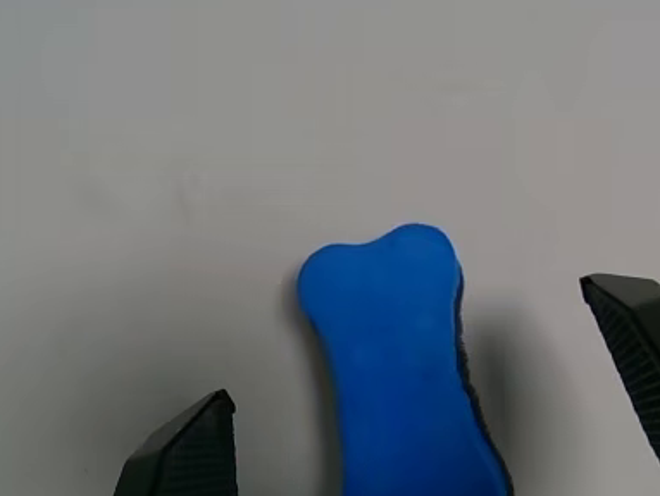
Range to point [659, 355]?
approximately 90 millimeters
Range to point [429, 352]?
approximately 154 millimeters
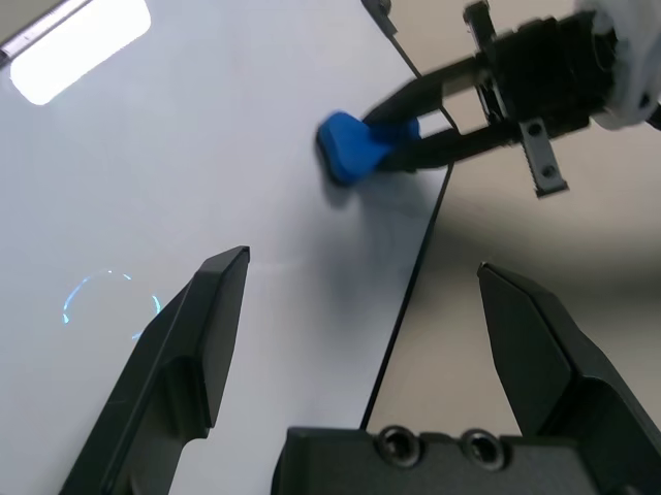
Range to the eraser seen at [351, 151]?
approximately 246 millimeters
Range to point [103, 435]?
approximately 62 millimeters
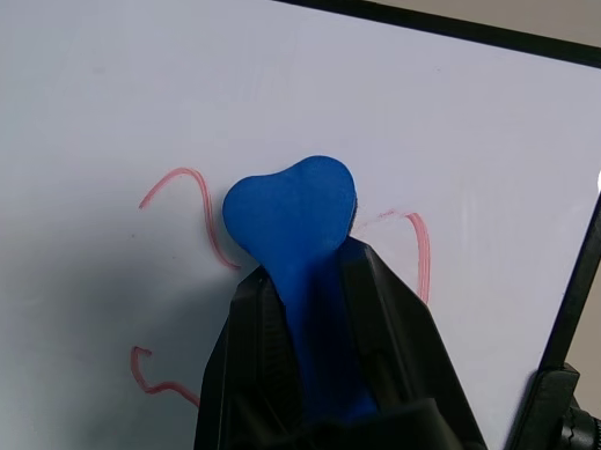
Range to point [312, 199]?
approximately 131 millimeters
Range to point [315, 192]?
approximately 131 millimeters
